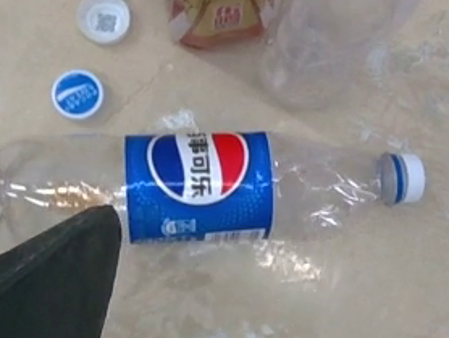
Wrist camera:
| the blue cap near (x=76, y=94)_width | 1.1 inches |
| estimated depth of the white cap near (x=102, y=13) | 15.0 inches |
